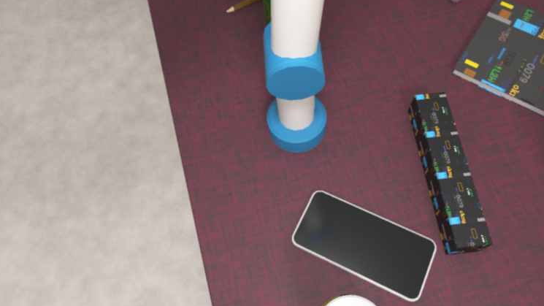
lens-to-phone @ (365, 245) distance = 0.455 meters
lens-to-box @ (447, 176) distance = 0.448 meters
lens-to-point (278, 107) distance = 0.474 meters
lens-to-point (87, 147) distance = 1.480 meters
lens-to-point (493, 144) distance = 0.502 meters
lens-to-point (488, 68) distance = 0.536 meters
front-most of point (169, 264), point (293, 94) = point (293, 94)
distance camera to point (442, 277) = 0.441 meters
